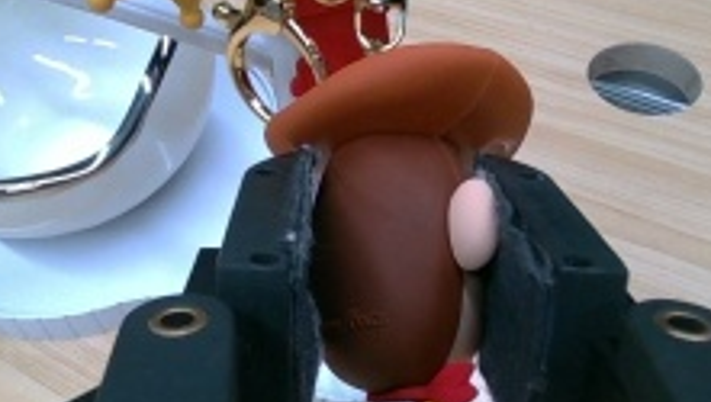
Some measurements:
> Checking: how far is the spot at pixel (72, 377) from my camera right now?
25.0cm
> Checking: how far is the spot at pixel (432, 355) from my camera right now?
9.0cm
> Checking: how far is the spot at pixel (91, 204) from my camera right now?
23.8cm
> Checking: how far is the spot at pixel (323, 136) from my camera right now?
10.0cm
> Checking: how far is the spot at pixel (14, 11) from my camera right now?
28.3cm
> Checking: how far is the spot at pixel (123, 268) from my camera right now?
26.3cm
